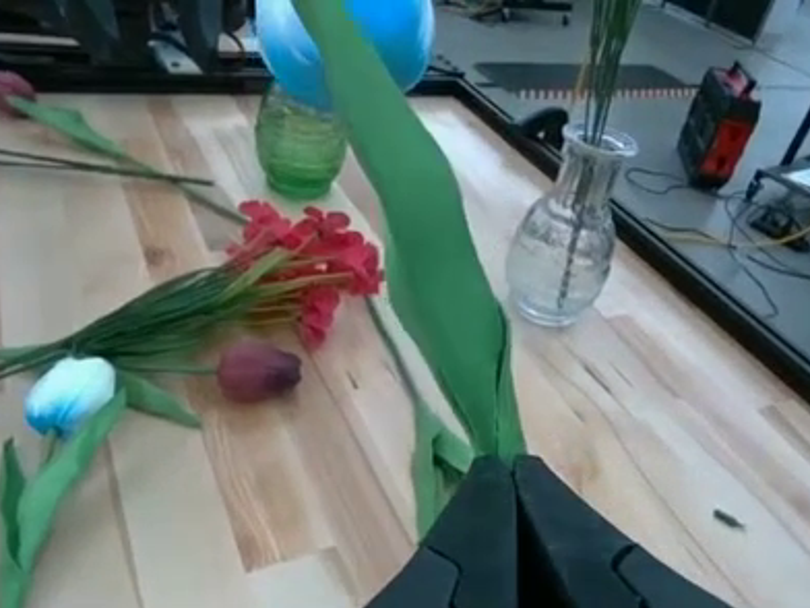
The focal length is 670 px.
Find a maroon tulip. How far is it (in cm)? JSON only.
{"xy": [259, 373], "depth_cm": 37.3}
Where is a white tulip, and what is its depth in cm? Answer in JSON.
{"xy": [71, 391], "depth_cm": 32.5}
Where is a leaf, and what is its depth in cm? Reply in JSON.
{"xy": [153, 400], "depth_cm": 36.3}
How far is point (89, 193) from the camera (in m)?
0.51
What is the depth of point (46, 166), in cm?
52.7
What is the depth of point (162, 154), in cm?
58.0
